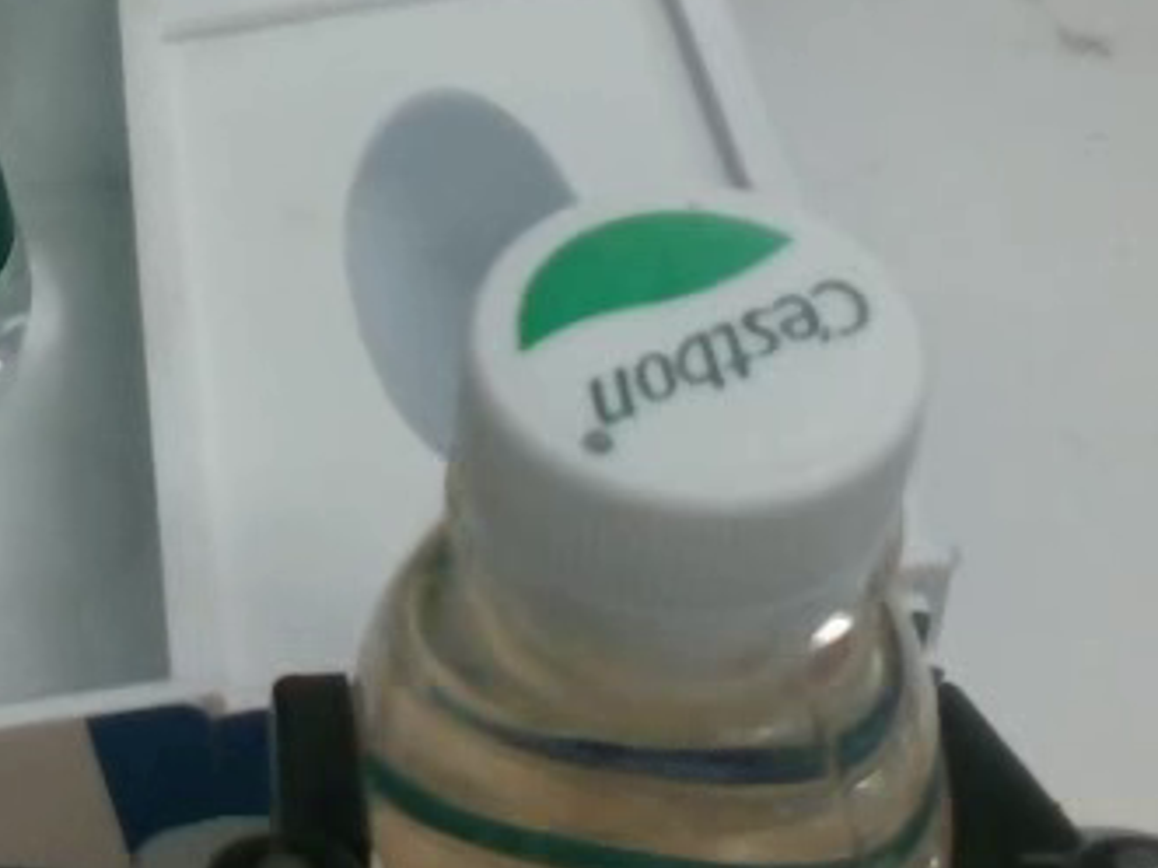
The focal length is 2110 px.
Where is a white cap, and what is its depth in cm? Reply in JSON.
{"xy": [694, 372], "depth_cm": 14.6}
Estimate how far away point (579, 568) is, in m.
0.146
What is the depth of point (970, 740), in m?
0.166
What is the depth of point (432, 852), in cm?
16.6
